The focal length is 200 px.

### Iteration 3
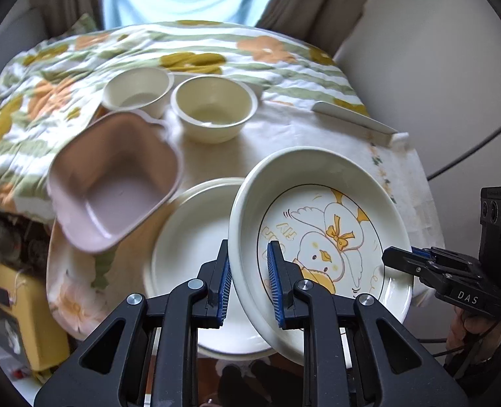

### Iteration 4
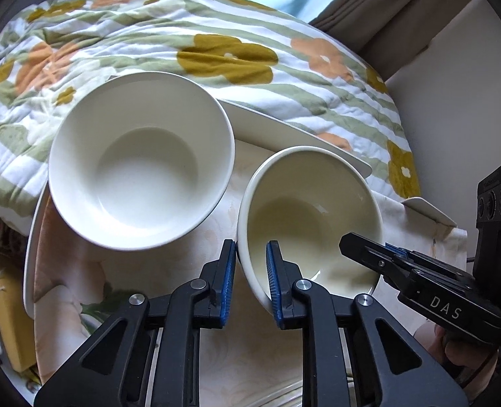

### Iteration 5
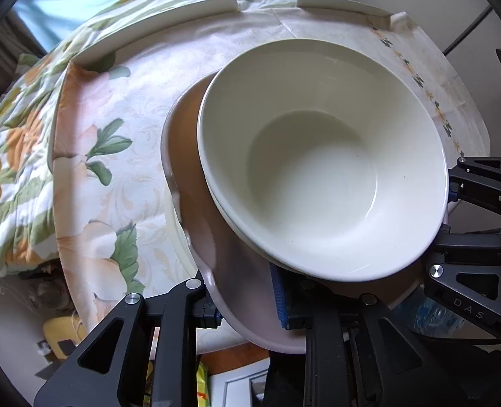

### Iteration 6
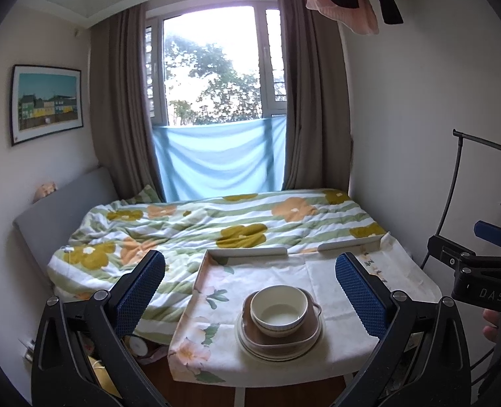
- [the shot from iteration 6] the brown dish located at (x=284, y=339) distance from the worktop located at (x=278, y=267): 305 millimeters
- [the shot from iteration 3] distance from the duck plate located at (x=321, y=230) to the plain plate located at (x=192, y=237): 127 millimeters
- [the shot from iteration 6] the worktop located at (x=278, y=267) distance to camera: 623 millimeters
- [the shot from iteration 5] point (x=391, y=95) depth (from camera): 81 millimeters
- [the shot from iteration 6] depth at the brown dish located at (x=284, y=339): 324 millimeters
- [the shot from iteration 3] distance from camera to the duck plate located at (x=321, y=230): 158 millimeters
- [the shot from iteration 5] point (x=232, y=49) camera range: 195 millimeters
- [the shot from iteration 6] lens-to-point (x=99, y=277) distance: 725 millimeters
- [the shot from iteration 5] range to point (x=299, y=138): 113 millimeters
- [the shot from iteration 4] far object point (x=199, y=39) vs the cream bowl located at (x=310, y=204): point (x=199, y=39)
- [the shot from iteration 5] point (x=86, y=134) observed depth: 170 millimeters
